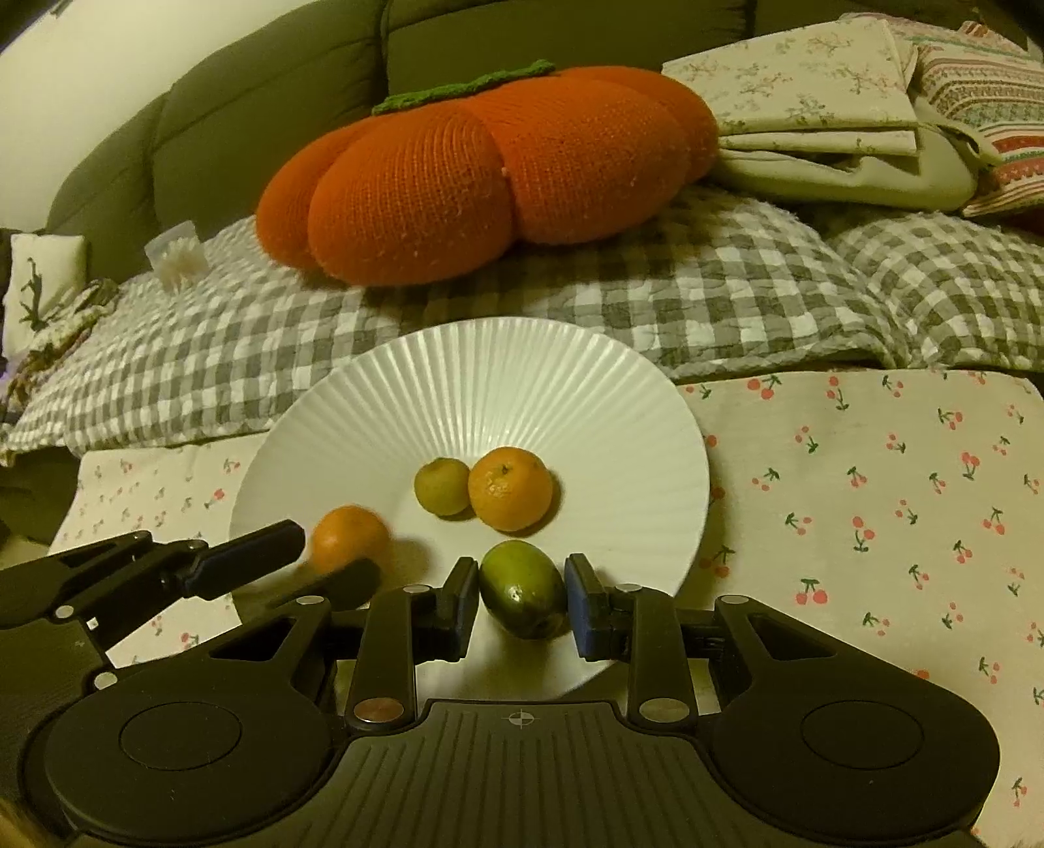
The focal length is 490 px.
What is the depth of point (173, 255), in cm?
43.0
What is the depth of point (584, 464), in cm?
21.4
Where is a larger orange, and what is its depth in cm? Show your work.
Position in the image: (509, 484)
Edge pixels: (485, 454), (534, 523)
Apparent size = √((534 − 485)² + (523 − 454)²) = 85 px
Actual size ≈ 3.5 cm
Depth = focal length × actual size ÷ apparent size = 490 × 3.5 ÷ 85 = 20.2 cm
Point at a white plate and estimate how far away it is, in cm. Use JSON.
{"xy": [563, 393], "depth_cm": 23.4}
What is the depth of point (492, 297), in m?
0.28
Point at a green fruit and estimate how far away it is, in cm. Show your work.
Position in the image: (520, 581)
Edge pixels: (520, 540), (524, 639)
Apparent size = √((524 − 520)² + (639 − 540)²) = 99 px
Actual size ≈ 2.8 cm
Depth = focal length × actual size ÷ apparent size = 490 × 2.8 ÷ 99 = 13.9 cm
